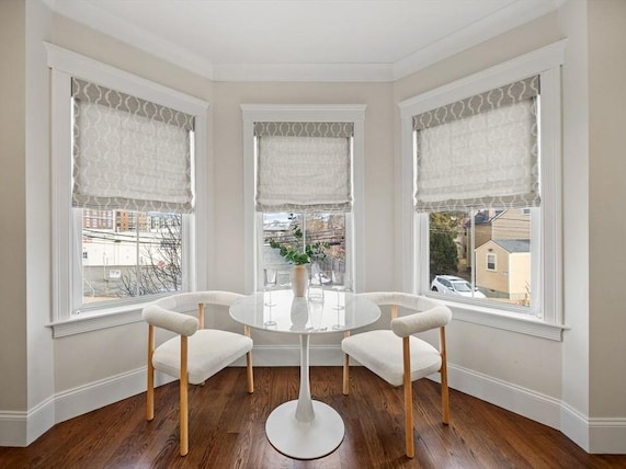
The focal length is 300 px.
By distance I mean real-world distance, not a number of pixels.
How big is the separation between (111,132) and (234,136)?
0.91m

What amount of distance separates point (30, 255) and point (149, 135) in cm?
111

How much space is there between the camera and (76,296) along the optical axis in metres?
2.00

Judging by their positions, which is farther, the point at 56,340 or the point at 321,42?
the point at 321,42

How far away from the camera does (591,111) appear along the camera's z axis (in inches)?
66.7

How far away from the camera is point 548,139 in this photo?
1920 mm

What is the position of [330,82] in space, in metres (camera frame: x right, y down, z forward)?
(0.15, -1.31, 2.62)

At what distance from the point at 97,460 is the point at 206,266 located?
4.49 feet

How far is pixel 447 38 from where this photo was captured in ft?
7.51

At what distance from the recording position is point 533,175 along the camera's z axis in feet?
6.54

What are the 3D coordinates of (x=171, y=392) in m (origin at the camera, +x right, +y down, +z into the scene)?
(-1.05, 1.17, 2.21)

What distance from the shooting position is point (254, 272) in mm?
2648

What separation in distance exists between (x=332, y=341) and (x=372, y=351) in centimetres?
89

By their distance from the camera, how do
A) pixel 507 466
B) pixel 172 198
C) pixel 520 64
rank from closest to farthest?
pixel 507 466 < pixel 520 64 < pixel 172 198

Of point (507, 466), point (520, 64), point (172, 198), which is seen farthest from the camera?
point (172, 198)

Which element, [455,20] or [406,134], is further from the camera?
[406,134]

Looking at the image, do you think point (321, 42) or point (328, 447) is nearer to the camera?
point (328, 447)

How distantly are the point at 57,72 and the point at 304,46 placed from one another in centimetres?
166

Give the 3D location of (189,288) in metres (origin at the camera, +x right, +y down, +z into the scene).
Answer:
(-1.05, 0.46, 2.55)

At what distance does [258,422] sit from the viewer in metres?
1.89

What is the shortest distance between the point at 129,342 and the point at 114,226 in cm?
85

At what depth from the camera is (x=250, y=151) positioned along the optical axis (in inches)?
103

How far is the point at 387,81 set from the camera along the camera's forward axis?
263 cm
